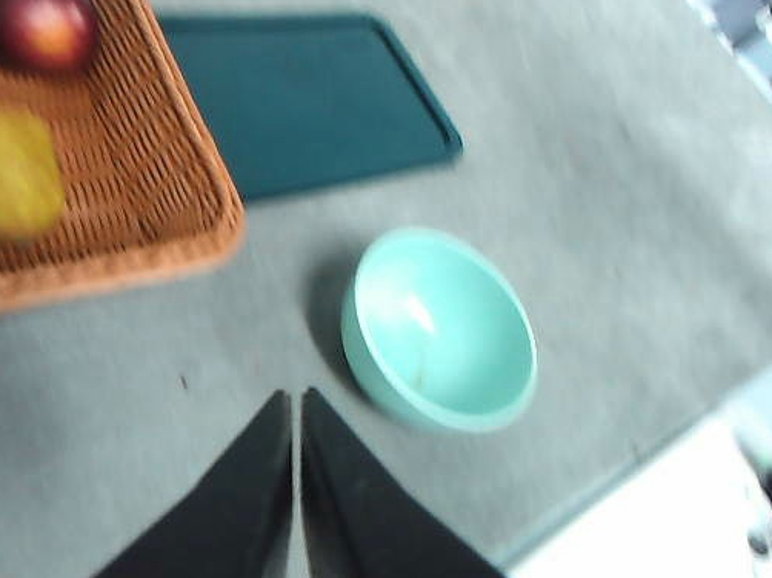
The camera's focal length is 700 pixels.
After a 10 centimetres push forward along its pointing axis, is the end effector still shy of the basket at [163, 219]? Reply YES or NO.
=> YES.
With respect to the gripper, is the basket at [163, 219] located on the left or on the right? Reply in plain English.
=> Left.
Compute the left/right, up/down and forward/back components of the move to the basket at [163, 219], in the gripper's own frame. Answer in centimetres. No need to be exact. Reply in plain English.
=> The gripper should go 7 centimetres to the left, 5 centimetres down and 26 centimetres forward.
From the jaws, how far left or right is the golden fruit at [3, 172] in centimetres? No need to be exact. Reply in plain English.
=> 14 centimetres to the left or so.
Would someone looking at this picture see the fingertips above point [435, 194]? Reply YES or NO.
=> NO.
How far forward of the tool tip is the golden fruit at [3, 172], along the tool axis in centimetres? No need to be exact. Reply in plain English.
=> 21 centimetres ahead.
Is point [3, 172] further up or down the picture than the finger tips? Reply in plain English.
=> In the picture, point [3, 172] appears further up.
